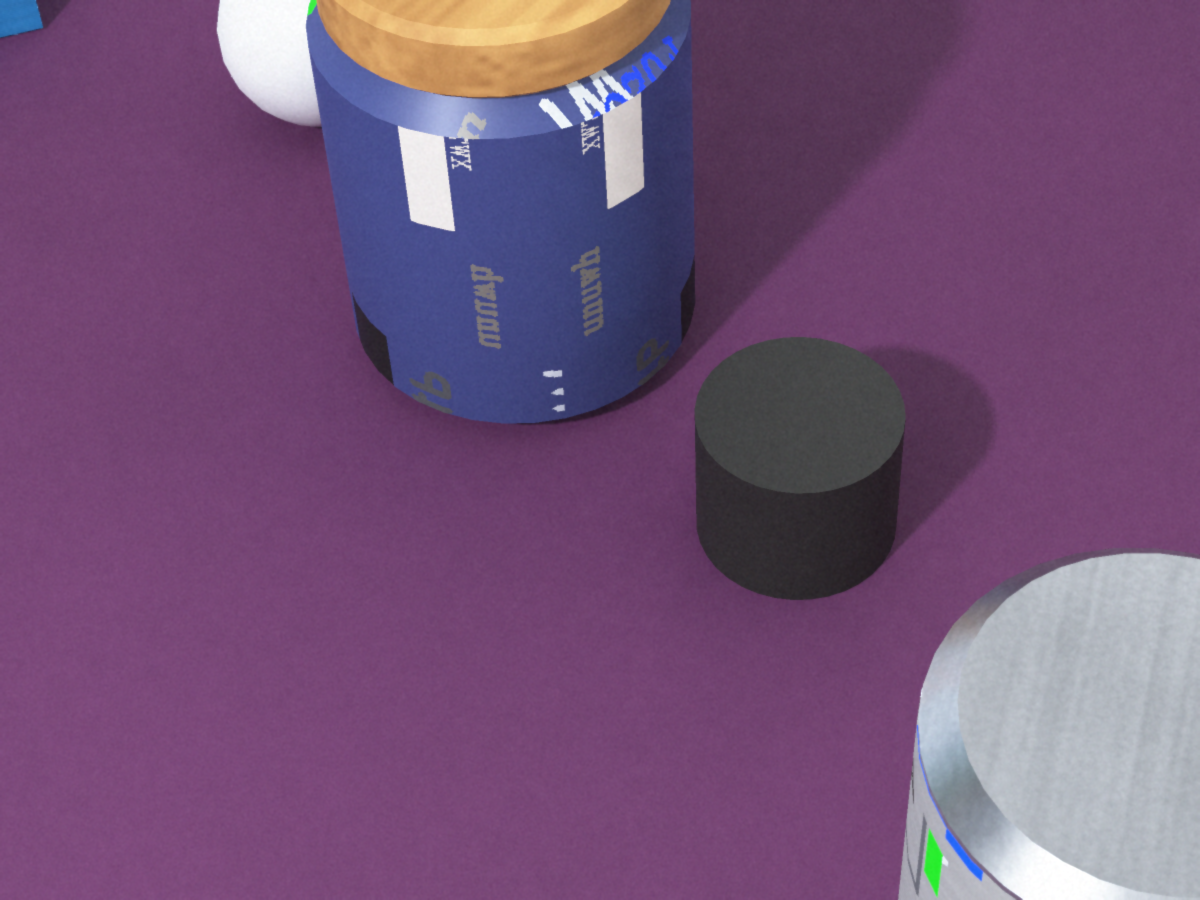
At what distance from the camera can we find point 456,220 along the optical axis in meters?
0.420

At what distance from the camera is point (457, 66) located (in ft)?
1.299

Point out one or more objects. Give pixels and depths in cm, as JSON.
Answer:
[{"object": "cap", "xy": [798, 467], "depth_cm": 41.6}]

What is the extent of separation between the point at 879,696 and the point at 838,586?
0.078ft

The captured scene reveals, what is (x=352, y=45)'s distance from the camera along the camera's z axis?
1.330ft

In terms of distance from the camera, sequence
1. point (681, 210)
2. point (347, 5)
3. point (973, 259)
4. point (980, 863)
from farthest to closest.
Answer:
1. point (973, 259)
2. point (681, 210)
3. point (347, 5)
4. point (980, 863)

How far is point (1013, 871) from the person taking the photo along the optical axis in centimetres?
24.6

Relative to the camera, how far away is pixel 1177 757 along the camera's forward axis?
0.252 m

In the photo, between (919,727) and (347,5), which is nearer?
(919,727)

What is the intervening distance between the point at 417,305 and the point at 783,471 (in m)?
0.078

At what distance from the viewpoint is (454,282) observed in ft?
1.417

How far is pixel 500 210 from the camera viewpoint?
1.367 feet

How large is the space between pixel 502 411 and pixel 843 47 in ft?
0.458

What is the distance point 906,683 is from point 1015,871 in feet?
0.578

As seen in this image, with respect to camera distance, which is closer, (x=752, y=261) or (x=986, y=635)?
(x=986, y=635)

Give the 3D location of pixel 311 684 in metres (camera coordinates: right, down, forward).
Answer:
(-0.052, 0.042, 0.427)

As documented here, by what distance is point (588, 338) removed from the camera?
0.445 m

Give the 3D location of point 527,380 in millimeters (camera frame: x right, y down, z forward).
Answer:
(-14, -13, 450)
